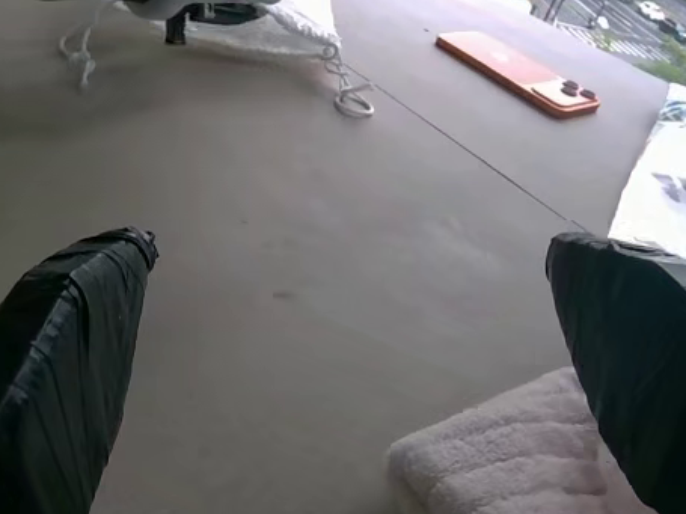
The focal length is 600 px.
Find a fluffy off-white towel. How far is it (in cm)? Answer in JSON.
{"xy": [502, 478], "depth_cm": 16.9}
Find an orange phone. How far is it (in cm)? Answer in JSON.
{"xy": [563, 98], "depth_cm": 50.9}
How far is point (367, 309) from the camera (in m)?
0.262
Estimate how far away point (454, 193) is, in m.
0.361
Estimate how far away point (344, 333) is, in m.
0.246
